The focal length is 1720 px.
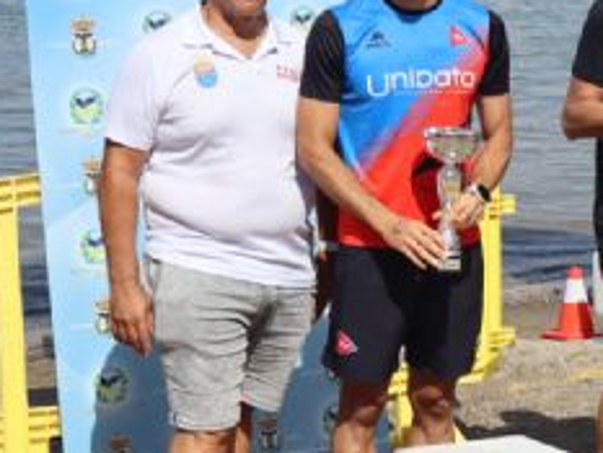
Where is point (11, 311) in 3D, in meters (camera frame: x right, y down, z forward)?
(-0.98, 0.29, 5.81)

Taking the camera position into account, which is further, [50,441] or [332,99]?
[50,441]

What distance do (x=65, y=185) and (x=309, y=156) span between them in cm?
128

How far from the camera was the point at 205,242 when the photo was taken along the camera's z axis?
4.70m

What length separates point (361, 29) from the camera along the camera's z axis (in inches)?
186

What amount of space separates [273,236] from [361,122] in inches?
15.7

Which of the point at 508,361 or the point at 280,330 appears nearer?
the point at 280,330

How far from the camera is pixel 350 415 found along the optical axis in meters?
4.98

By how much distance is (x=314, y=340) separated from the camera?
20.1 ft

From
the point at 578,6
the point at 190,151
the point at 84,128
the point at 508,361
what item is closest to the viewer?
the point at 190,151

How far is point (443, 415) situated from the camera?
5.08 metres

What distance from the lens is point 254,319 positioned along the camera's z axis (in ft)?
15.8

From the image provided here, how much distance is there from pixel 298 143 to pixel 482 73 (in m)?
0.57

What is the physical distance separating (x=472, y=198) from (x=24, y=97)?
17.5m

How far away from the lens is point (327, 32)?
4.70m

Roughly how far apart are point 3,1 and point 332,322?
33837 mm

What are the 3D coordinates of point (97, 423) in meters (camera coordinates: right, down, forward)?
(-0.69, 0.67, 5.82)

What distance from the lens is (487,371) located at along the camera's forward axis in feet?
22.9

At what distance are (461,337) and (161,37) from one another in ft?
3.97

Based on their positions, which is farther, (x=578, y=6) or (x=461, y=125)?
(x=578, y=6)

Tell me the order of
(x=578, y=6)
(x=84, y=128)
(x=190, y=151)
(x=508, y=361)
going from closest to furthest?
(x=190, y=151) → (x=84, y=128) → (x=508, y=361) → (x=578, y=6)

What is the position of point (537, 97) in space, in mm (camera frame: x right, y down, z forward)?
(2986, -1640, 21761)

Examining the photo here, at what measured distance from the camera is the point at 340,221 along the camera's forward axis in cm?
485
